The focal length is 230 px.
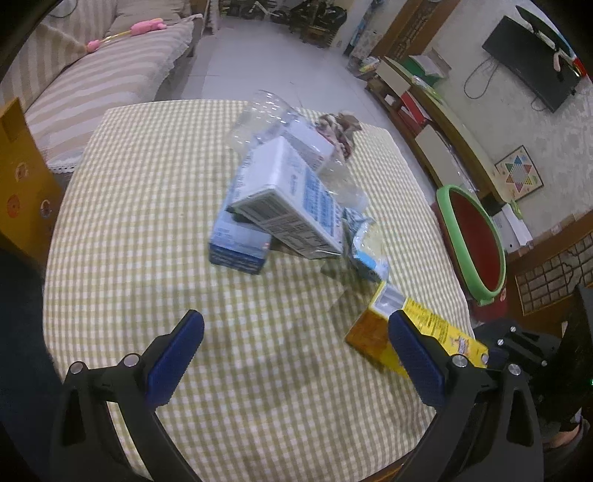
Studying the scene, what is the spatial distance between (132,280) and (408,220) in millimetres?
351

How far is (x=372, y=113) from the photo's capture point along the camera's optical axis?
1.419m

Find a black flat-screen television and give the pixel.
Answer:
(534, 62)

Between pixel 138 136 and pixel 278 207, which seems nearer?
pixel 278 207

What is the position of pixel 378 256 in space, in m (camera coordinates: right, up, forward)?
(0.070, -0.005, 0.186)

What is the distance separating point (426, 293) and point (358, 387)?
0.508 feet

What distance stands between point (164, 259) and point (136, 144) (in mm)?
170

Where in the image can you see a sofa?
[92, 85]

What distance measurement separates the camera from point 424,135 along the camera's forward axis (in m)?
1.193

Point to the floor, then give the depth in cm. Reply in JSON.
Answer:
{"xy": [274, 62], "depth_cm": 138.7}

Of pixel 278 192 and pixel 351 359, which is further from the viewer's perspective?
pixel 351 359

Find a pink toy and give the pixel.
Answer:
[146,26]

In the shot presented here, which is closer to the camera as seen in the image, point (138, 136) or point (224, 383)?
point (224, 383)

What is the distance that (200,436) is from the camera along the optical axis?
12.6 centimetres

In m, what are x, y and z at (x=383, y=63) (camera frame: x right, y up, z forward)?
(0.734, 1.582, 1.341)

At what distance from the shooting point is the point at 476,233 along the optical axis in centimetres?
42.1

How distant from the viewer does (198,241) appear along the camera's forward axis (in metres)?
0.196

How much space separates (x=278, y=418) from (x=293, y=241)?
15.3cm

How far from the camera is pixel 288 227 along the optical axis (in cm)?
16.9

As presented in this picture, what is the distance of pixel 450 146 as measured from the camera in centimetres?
106.3

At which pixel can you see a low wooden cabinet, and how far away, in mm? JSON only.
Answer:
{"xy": [440, 136], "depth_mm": 1092}

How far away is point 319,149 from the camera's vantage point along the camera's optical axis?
0.588 feet
